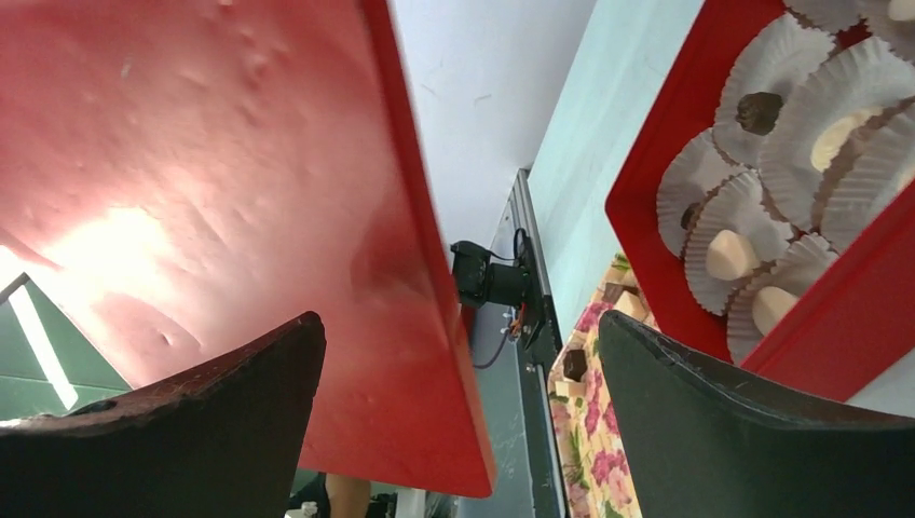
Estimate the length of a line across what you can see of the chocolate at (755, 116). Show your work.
Real size: about 2.6 cm
Edges: (749, 132), (765, 92)
Apparent size = sqrt((765 - 749)^2 + (132 - 92)^2) = 43 px
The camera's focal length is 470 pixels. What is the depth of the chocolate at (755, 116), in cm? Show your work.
Distance from the camera = focal length * real size / apparent size = 470 * 2.6 / 43 = 28.4 cm
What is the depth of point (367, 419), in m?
0.205
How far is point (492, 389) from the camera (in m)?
0.822
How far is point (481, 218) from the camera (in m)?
1.032
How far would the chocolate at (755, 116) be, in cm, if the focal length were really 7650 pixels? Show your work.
Distance from the camera = focal length * real size / apparent size = 7650 * 2.6 / 43 = 462.6 cm
